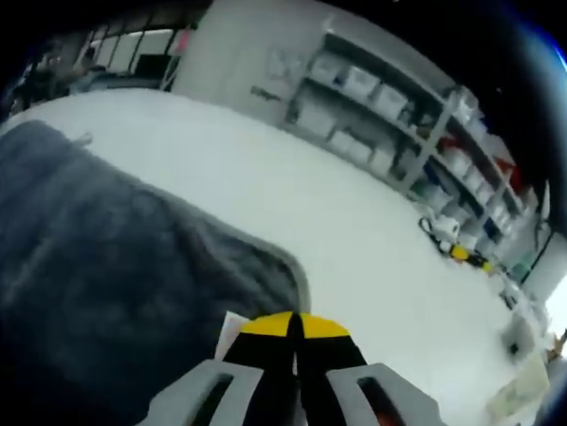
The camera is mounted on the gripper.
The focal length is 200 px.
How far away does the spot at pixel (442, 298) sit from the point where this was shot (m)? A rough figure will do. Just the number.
0.22
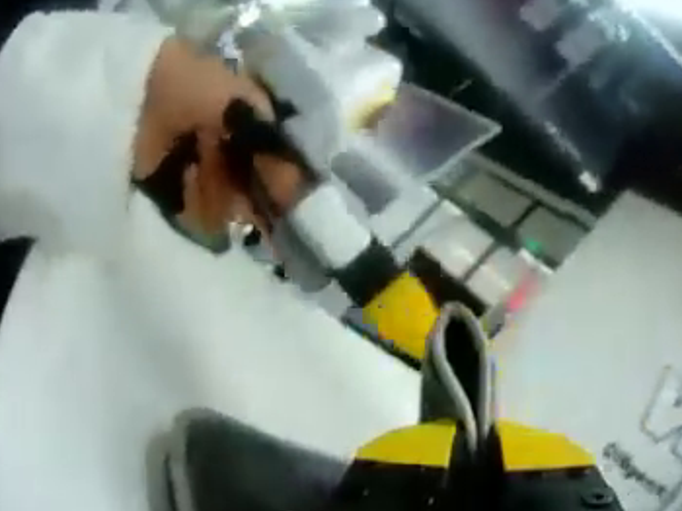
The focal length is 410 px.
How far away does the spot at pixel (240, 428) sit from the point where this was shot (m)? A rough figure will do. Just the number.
0.20
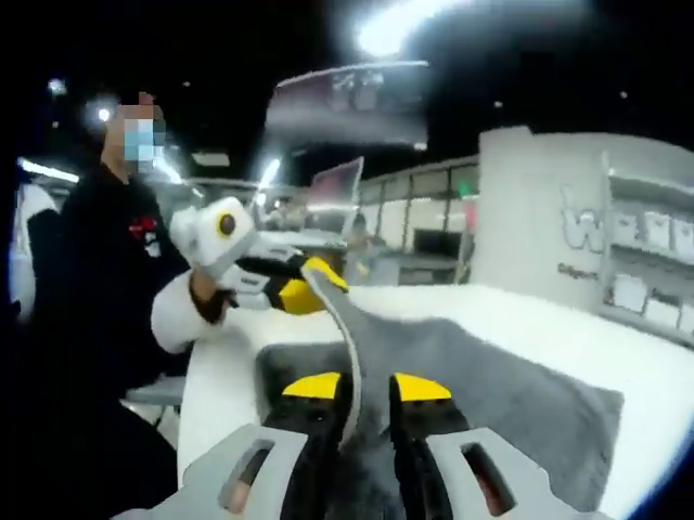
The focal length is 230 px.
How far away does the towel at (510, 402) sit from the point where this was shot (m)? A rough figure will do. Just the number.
0.18
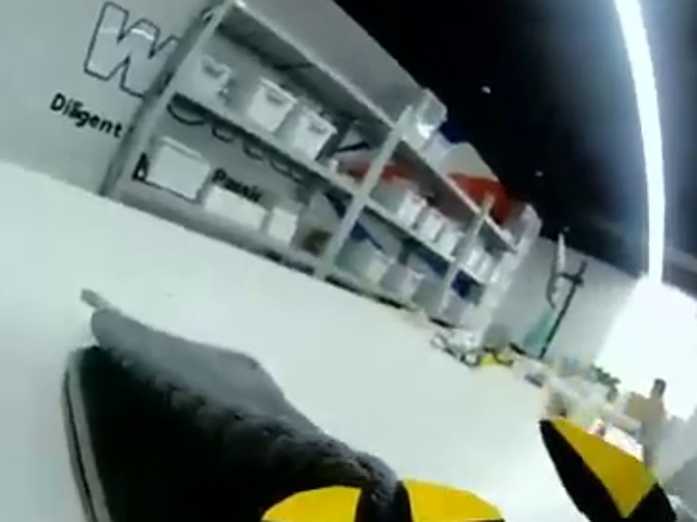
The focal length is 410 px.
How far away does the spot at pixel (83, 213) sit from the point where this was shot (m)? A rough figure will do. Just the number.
0.65
